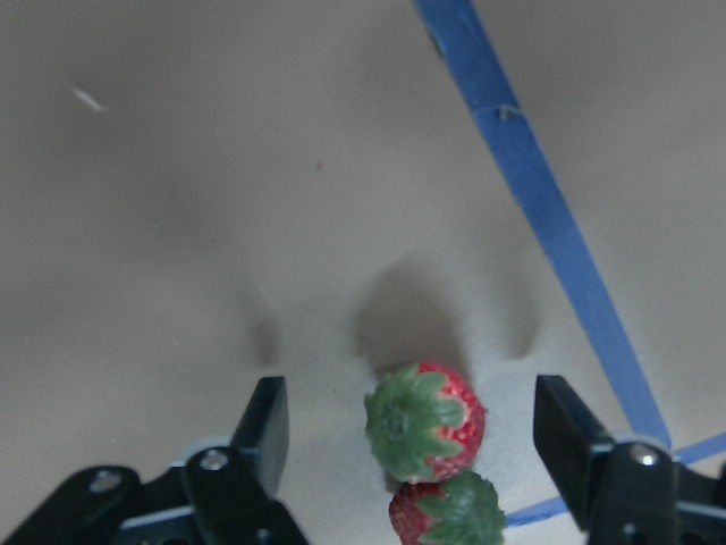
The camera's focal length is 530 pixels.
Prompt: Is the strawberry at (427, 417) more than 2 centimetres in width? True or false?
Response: true

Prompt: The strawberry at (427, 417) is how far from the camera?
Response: 13 centimetres.

